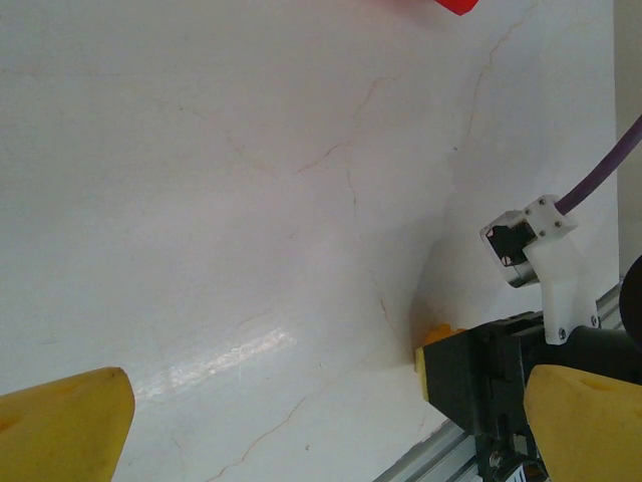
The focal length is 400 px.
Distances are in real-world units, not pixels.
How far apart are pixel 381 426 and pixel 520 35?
34.9 centimetres

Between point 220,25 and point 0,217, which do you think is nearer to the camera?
point 0,217

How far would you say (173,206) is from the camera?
0.183 meters

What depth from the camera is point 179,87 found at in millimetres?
181

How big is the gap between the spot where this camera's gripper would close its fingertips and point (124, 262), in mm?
121

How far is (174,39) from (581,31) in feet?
1.452

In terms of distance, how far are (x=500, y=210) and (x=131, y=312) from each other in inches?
11.82

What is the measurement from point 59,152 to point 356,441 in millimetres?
235

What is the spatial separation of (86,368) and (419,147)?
236 millimetres

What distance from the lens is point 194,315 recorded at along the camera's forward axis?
0.191 metres

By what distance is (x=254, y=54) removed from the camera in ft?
0.663

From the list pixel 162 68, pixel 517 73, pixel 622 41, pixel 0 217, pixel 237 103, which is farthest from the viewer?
pixel 622 41

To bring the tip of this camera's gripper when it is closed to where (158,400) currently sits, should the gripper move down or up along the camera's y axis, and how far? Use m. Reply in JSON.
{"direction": "down", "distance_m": 0.040}

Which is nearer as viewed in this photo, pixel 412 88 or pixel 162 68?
pixel 162 68

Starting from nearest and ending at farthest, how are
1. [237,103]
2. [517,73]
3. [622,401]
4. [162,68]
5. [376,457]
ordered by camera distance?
[622,401] < [162,68] < [237,103] < [376,457] < [517,73]

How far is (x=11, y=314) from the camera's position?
150 millimetres

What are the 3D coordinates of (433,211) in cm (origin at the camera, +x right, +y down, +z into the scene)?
(8.3, -2.1, 29.1)

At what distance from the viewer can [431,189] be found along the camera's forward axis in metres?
0.289

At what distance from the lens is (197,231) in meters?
0.190

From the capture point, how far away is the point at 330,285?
239mm

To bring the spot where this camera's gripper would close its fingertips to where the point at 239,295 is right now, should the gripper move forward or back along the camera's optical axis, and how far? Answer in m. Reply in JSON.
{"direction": "forward", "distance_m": 0.111}

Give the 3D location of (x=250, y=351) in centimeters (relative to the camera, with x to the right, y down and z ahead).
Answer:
(-3.8, 5.9, 21.0)

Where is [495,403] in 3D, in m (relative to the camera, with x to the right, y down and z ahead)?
(0.093, 0.087, 0.209)

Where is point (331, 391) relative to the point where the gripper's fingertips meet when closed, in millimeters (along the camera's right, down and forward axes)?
(5, 59, 151)

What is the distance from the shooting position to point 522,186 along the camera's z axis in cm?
36.5

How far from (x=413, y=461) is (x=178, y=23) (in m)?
0.319

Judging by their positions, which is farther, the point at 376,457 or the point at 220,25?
the point at 376,457
